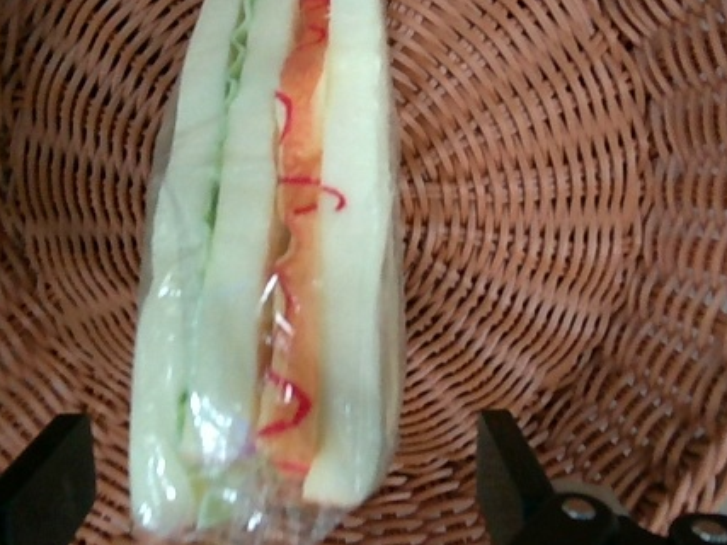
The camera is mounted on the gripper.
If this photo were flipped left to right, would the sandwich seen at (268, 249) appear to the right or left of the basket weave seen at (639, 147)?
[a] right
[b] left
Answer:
[a] right
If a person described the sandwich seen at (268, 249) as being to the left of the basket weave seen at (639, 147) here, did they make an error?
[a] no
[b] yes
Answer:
[a] no
